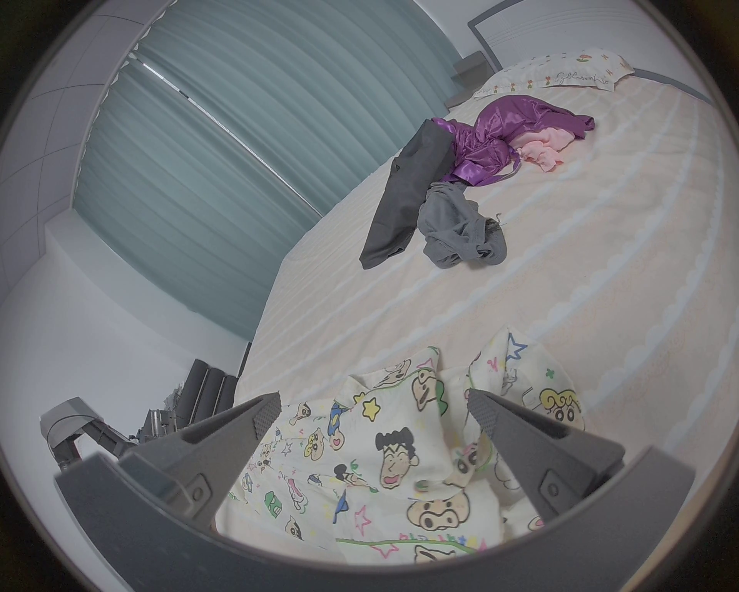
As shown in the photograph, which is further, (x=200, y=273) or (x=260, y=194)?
(x=200, y=273)

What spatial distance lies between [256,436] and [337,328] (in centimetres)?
30.8

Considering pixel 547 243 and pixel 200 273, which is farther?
pixel 200 273

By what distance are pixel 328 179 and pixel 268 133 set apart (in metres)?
0.54

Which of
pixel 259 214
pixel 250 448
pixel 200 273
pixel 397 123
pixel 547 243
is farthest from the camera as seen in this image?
pixel 200 273

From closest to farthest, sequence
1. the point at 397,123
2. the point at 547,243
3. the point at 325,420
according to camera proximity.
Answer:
the point at 547,243 < the point at 325,420 < the point at 397,123

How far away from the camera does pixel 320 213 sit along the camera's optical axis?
1.43 meters

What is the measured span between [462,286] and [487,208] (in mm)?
156

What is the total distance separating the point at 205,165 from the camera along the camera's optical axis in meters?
1.01

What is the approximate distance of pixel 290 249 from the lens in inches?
62.28

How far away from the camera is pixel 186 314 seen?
1.64 m

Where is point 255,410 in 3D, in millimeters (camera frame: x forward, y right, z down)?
(68, -47, 47)

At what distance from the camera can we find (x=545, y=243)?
18.0 centimetres

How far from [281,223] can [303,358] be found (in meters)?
1.36

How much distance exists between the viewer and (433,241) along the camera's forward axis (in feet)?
0.86

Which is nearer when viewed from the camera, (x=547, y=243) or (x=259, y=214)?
(x=547, y=243)

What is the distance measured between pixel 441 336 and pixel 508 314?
77 millimetres

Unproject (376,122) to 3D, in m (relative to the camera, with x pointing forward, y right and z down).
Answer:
(1.103, 0.054, -1.194)

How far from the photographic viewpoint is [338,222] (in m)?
0.84

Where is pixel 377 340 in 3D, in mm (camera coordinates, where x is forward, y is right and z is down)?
(286, 13, 64)

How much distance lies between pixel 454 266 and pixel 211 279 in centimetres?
209.9

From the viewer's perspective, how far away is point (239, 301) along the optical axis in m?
1.82

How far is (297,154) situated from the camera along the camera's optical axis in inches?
45.12
